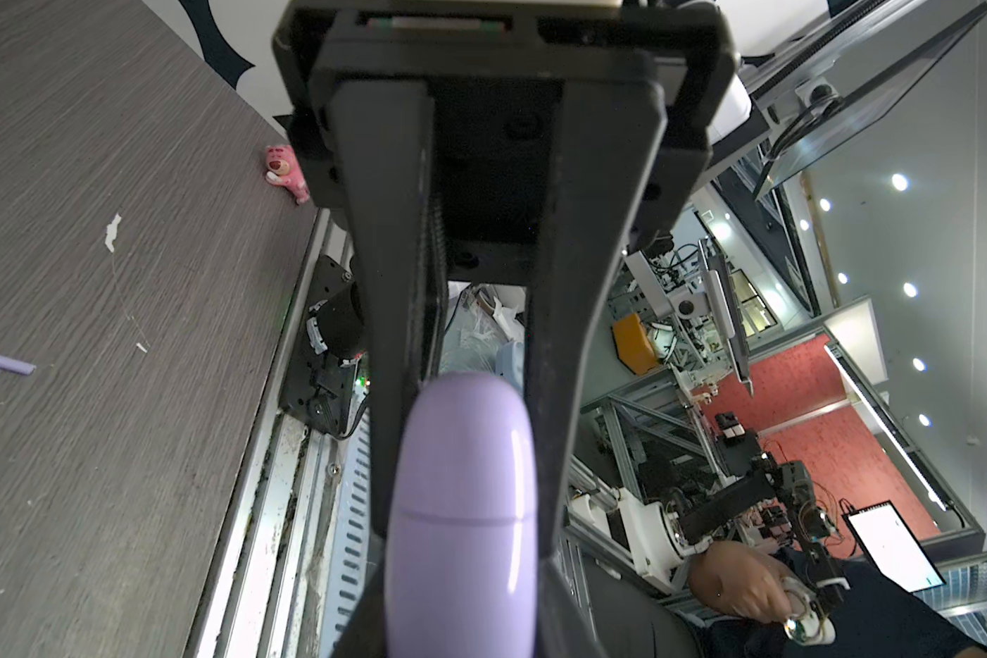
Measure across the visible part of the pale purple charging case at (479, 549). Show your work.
Physical size ~ 2.1 cm
Endpoints: (386, 549), (536, 549)
Size in the image = 536 - 386 = 150 px
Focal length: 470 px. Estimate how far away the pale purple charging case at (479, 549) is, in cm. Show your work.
Distance from the camera = focal length * physical size / size in the image = 470 * 2.1 / 150 = 6.6 cm
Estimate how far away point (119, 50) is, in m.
0.440
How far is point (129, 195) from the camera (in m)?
0.380
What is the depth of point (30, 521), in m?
0.247
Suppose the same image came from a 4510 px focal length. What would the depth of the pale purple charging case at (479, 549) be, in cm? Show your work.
Distance from the camera = focal length * physical size / size in the image = 4510 * 2.1 / 150 = 63.1 cm
